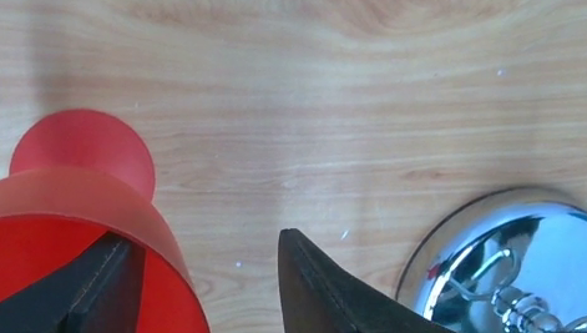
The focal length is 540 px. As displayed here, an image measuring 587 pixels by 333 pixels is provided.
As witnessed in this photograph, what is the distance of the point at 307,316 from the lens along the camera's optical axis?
10.0 centimetres

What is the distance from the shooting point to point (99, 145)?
0.868ft

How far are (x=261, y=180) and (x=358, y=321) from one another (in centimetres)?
21.9

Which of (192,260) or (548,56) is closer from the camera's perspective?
(192,260)

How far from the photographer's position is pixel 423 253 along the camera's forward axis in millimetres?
338

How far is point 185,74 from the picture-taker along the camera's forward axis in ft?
0.88

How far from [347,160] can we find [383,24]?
2.96 inches

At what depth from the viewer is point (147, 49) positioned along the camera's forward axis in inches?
10.23

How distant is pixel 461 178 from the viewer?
0.33 metres

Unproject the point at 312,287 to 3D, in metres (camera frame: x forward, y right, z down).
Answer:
(0.097, 0.003, 0.022)

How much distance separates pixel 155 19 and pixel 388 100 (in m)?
0.13

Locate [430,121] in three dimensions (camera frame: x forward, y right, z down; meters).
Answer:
(0.317, 0.075, -0.025)

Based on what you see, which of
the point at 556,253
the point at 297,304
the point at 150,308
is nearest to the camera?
the point at 297,304

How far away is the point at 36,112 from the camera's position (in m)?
0.25

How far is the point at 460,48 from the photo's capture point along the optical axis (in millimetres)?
309

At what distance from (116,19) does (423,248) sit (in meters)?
0.22

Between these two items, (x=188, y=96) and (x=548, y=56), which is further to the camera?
(x=548, y=56)

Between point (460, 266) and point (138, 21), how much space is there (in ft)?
0.74

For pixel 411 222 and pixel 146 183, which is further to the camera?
pixel 411 222

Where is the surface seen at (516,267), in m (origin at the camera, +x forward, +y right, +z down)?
(0.340, 0.129, 0.060)

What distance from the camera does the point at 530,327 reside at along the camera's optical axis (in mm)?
344

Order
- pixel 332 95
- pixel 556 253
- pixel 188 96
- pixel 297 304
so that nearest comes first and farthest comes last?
pixel 297 304 → pixel 188 96 → pixel 332 95 → pixel 556 253

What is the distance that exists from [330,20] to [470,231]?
14.7 centimetres
